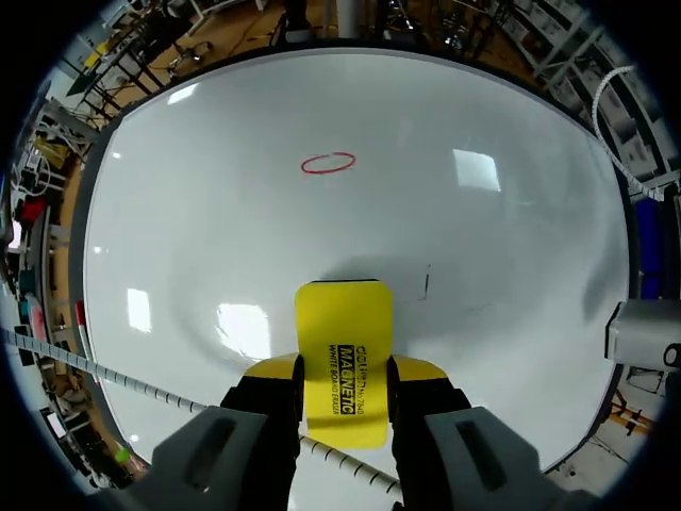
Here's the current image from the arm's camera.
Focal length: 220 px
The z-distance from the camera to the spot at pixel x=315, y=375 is 10.5 cm.
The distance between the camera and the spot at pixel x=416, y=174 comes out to 15.0 cm.
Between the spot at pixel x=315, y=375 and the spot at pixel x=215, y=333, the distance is 9.5 cm.
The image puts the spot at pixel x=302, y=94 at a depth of 15.7 cm.
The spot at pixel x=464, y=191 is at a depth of 14.9 cm.
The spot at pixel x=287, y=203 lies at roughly 15.1 cm from the camera.
